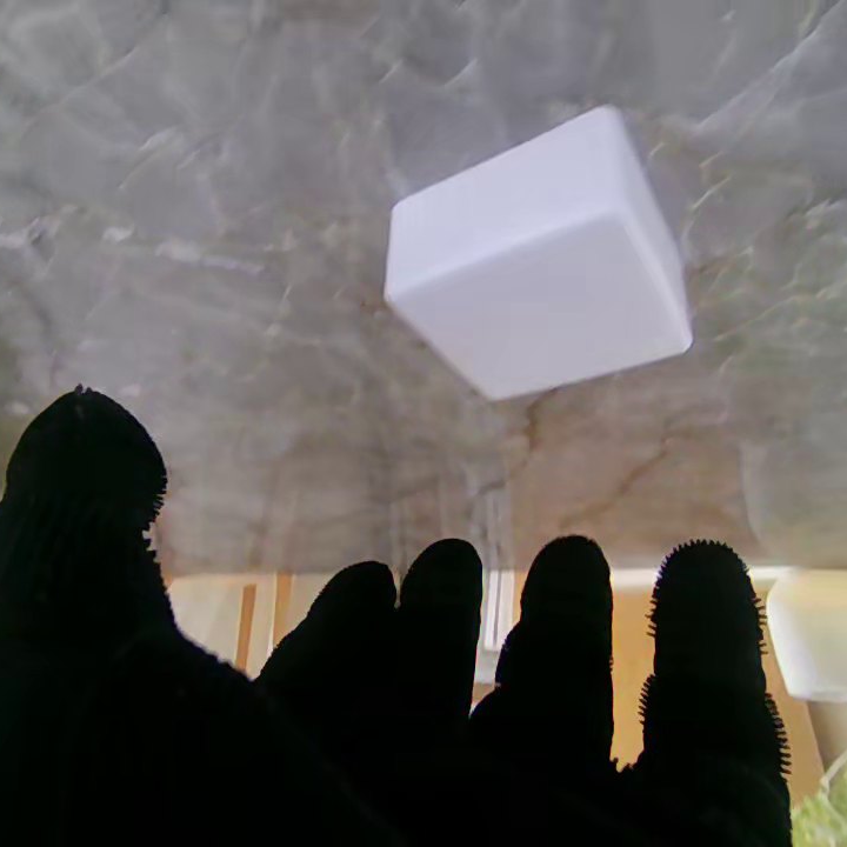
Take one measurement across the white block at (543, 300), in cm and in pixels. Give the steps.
True size ≈ 6.2 cm
Edge pixels: (487, 159), (576, 382)
Size in the image = √((576 - 487)² + (382 - 159)²) = 240 px
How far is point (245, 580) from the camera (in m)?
0.526
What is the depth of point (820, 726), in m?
0.324
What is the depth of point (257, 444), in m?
0.303
